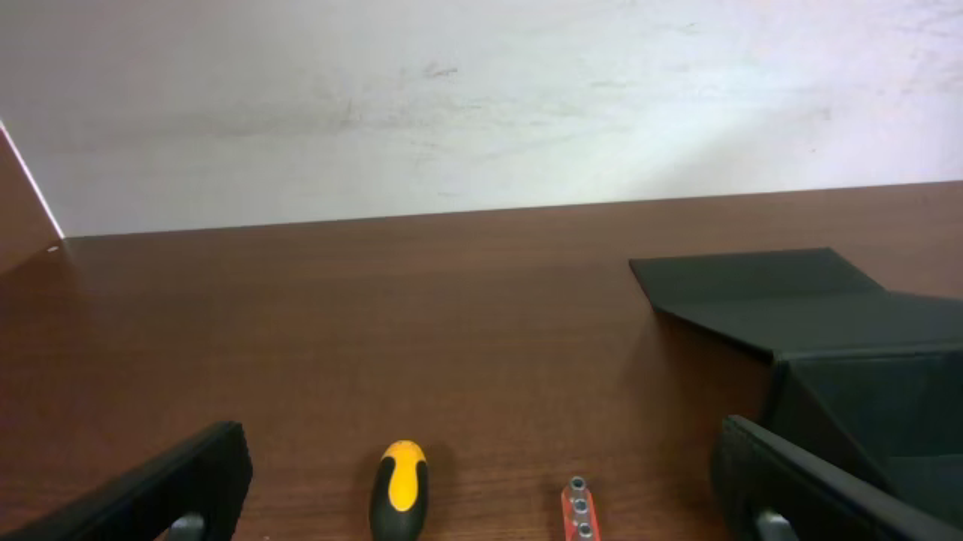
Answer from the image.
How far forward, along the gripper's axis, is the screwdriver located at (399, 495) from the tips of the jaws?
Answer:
Approx. 0.099 m
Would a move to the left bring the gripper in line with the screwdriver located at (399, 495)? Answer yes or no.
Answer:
Yes
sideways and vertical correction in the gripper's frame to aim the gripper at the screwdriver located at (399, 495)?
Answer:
Left by 0.041 m, then down by 0.136 m
